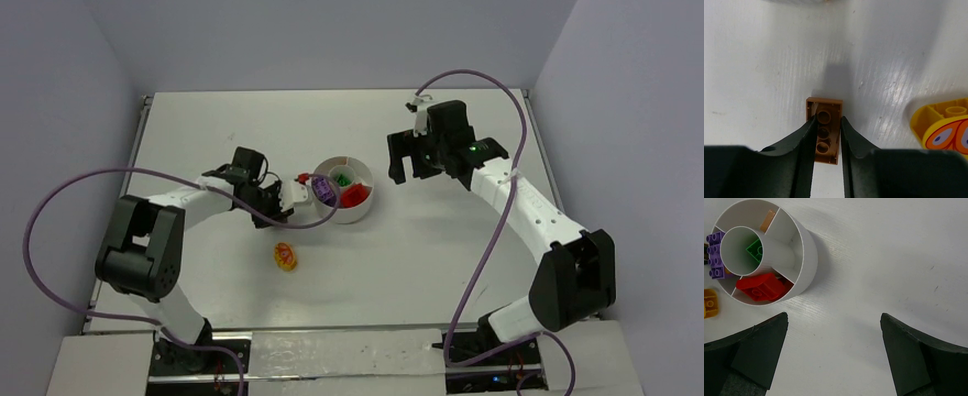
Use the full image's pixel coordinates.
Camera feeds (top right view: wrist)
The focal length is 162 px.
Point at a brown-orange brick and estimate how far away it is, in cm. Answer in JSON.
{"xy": [824, 106], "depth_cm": 14.2}
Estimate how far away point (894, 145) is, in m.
0.155
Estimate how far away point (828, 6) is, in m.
0.126
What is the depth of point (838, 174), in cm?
17.4
